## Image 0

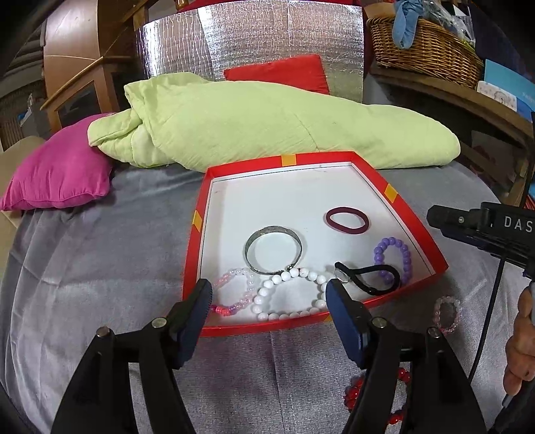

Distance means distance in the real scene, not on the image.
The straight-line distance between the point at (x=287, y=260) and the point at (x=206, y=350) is 4.8 in.
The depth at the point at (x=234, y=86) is 12.2 in.
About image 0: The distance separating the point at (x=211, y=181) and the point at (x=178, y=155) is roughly 3.0 in.
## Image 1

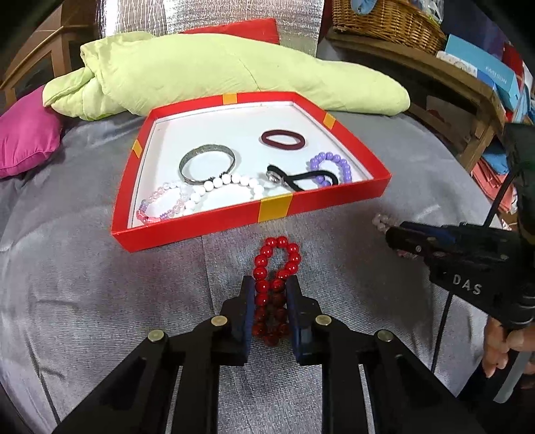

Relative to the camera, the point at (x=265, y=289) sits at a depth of 5.0 in.
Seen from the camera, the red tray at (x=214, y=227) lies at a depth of 6.3 in.
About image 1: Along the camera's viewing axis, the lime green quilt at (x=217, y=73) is 10.6 in out.
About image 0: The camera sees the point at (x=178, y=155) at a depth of 12.3 in.
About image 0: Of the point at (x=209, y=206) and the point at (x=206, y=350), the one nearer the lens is the point at (x=206, y=350).
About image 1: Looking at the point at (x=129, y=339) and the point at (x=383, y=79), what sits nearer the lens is the point at (x=129, y=339).
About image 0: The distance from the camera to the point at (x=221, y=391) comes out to 5.0 in.
